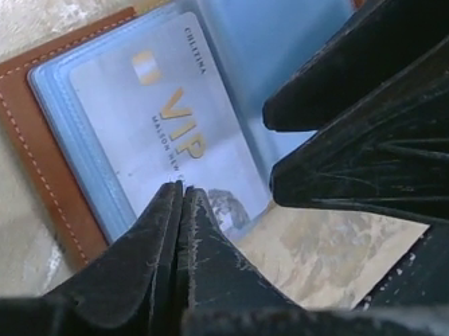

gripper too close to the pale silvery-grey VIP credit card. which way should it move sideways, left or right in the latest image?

Right

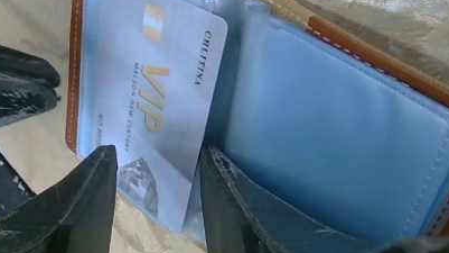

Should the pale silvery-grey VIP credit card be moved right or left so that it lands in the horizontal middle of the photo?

Right

